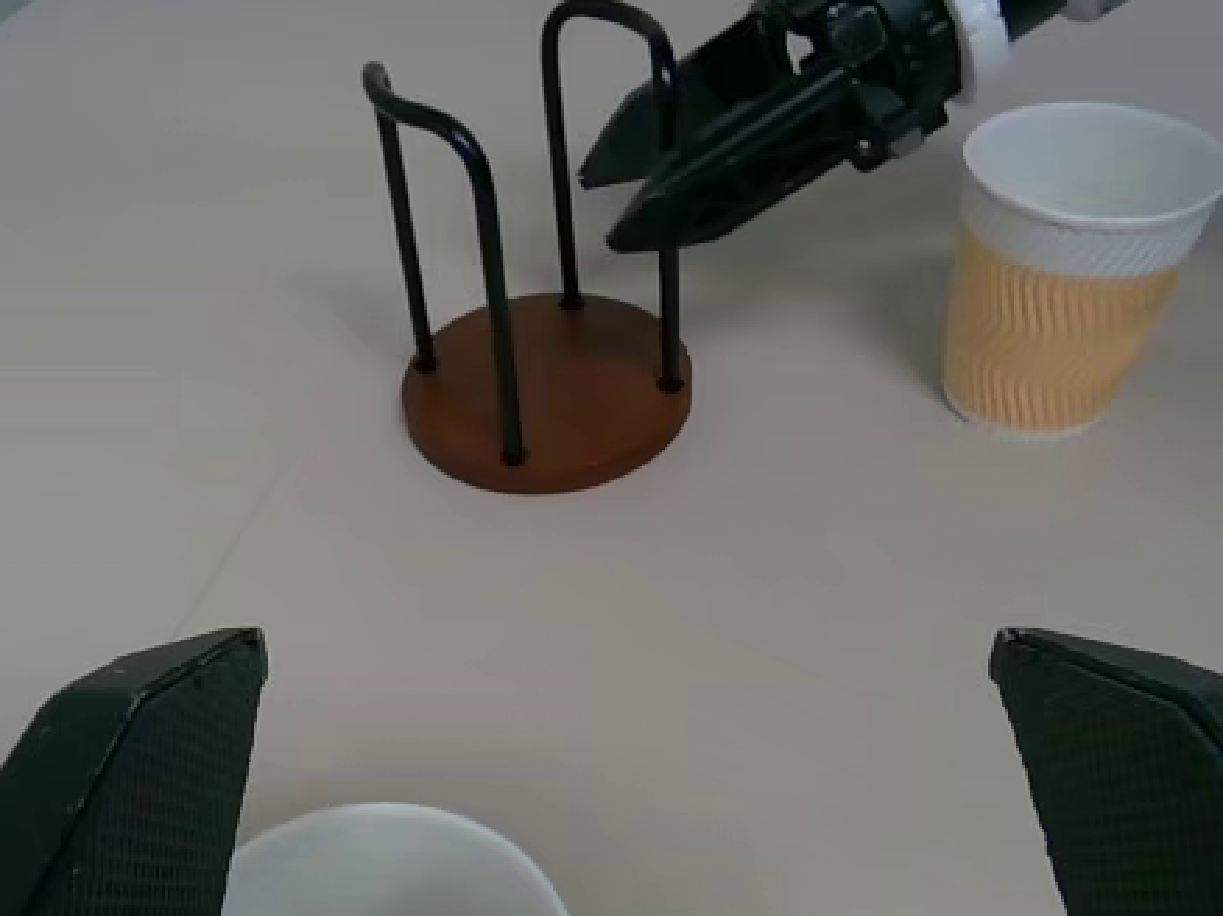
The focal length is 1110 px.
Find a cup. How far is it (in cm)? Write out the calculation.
Position in the image: (1157, 174)
Opposite edges: (1070, 432), (1104, 105)
Span in pixels = √((1104 − 1070)² + (432 − 105)²) = 329 px
Real span ≈ 9.9 cm
Distance = focal length × real span ÷ span in pixels = 1110 × 9.9 ÷ 329 = 33.4 cm
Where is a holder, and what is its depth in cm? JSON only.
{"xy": [543, 395], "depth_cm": 39.0}
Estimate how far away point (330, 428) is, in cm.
40.1
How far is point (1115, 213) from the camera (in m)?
0.329
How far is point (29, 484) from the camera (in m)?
0.397
